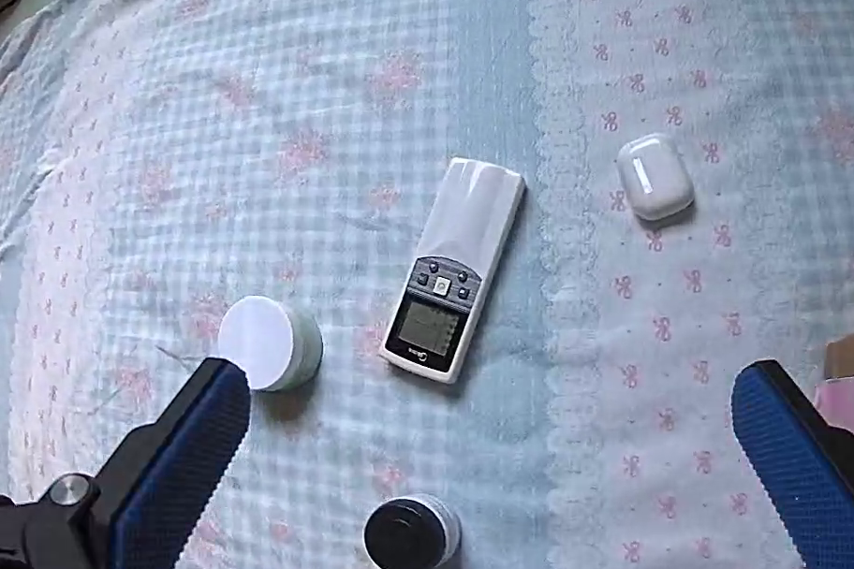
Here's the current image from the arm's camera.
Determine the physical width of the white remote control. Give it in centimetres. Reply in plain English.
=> Roughly 5.7 cm.
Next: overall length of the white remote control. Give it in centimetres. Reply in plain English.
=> It comes to about 15.6 cm.
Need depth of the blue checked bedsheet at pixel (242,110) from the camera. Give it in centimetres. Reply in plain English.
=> It's roughly 49.8 cm from the lens.
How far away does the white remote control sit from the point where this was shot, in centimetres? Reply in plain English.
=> Estimated at 40.0 cm.
